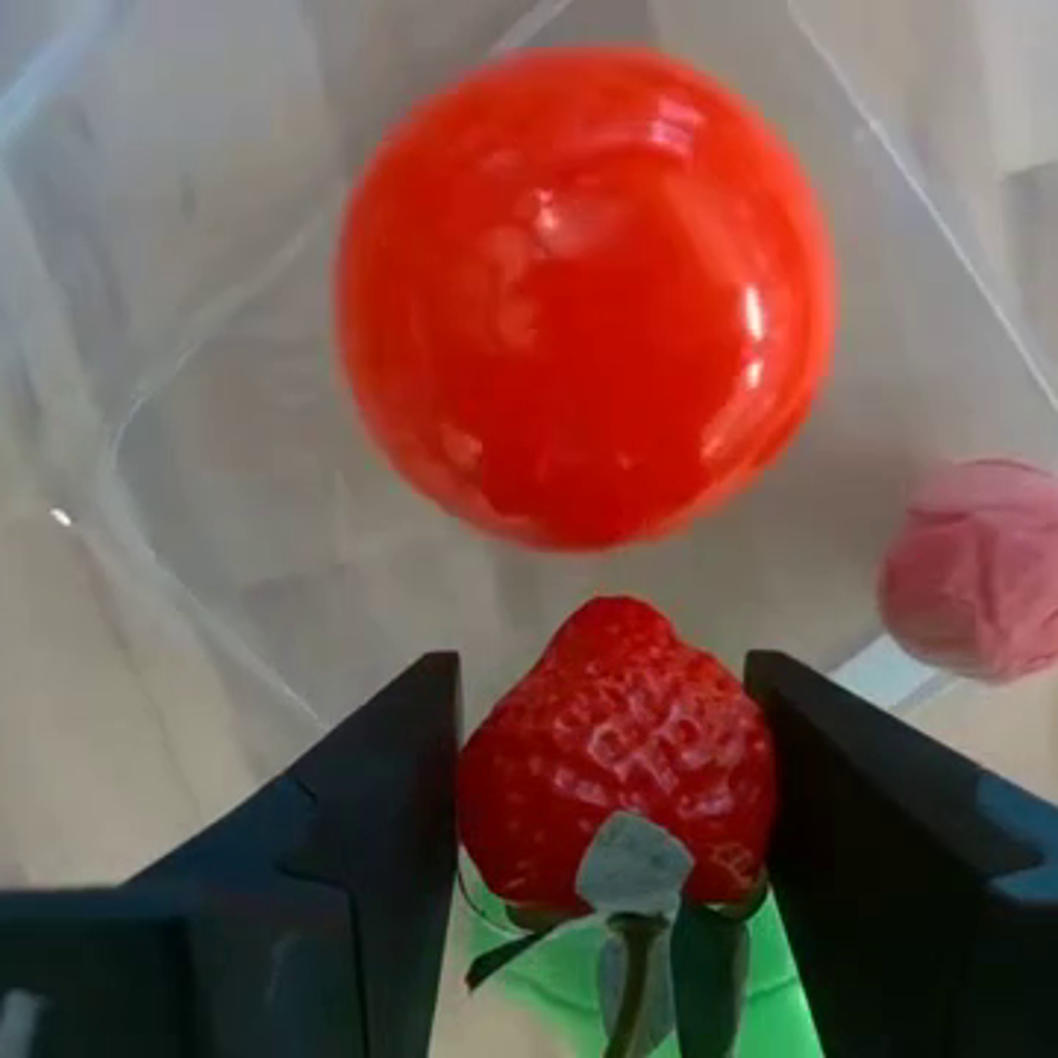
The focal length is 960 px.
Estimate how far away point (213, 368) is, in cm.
13.0
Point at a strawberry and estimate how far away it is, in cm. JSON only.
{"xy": [615, 747], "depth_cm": 8.6}
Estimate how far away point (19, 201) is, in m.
0.121
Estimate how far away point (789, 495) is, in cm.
14.1
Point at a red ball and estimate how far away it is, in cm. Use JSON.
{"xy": [583, 295], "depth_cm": 8.8}
